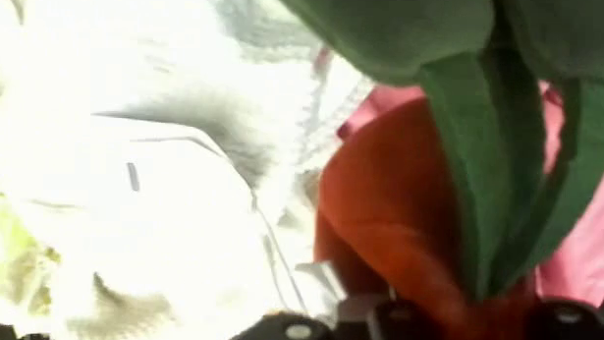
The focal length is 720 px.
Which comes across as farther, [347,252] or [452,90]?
[347,252]

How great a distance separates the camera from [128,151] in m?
0.290

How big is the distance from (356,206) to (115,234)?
18.9 cm

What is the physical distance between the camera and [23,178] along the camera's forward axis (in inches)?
12.17

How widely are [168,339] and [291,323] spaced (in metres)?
0.233

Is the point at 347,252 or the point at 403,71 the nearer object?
the point at 403,71

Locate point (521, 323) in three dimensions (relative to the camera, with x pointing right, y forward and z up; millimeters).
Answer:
(41, 134, -29)

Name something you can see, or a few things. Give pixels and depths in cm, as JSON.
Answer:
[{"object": "orange plush", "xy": [404, 193], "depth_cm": 14.4}]

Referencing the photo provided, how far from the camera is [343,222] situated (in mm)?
147

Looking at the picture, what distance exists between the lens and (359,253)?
0.143m

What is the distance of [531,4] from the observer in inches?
4.91

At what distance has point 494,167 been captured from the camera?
0.127 metres

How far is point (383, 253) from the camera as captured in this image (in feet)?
0.458

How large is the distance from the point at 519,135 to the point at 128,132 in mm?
188

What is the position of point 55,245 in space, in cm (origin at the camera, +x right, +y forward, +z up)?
(-11.1, 32.6, -3.4)

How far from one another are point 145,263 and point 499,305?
0.214 m

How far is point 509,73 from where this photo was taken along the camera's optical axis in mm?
132

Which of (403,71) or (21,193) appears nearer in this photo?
(403,71)
